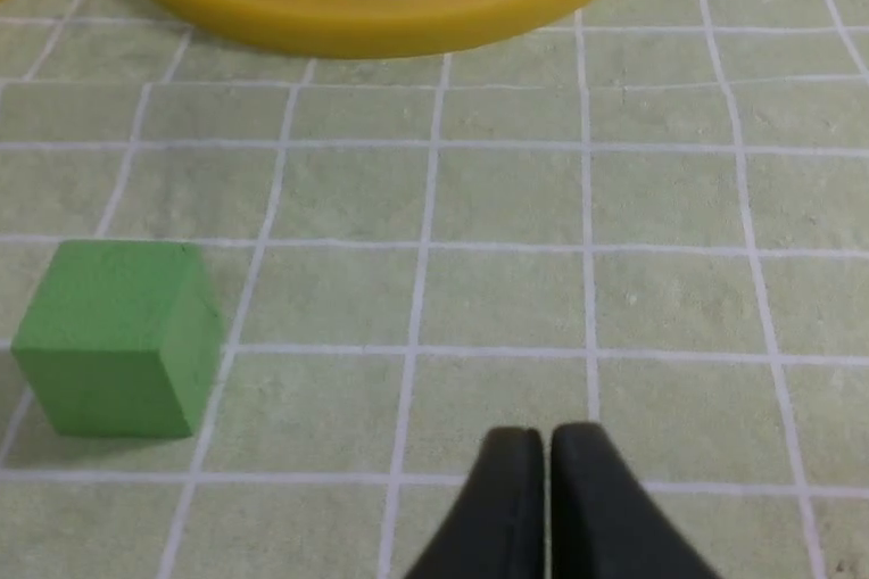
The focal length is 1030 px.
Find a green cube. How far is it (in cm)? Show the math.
Pixel: (117, 340)
Edges: (15, 336), (221, 341)
Size in the image = sqrt((221 - 15)^2 + (341 - 336)^2) = 206 px
Actual size: about 5.0 cm
Distance = focal length * actual size / size in the image = 1030 * 5.0 / 206 = 25.0 cm
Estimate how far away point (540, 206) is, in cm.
31.4
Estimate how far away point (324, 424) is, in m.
0.257
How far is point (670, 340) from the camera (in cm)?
27.6
